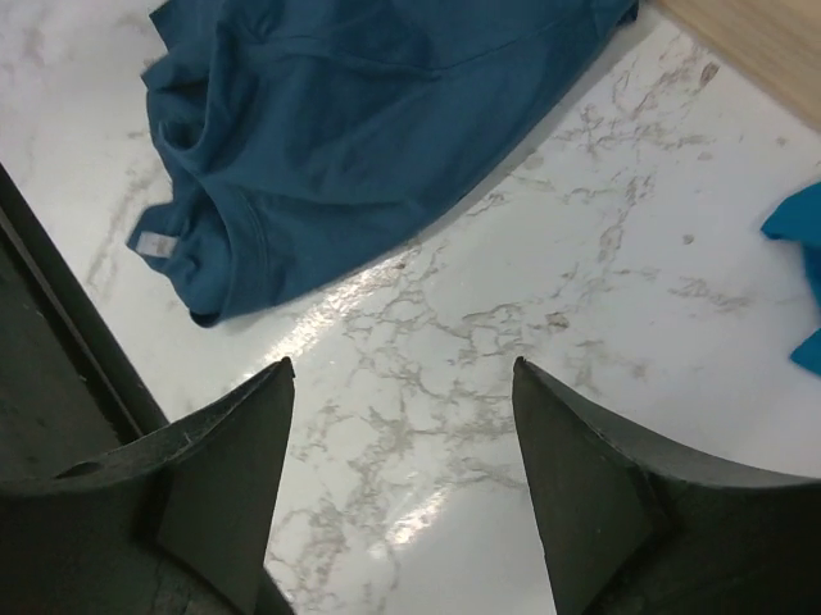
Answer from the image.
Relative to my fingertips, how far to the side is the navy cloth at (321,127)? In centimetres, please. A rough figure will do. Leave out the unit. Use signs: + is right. -4
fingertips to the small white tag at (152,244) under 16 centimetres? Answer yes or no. No
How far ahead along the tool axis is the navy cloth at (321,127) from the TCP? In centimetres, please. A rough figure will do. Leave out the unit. 17
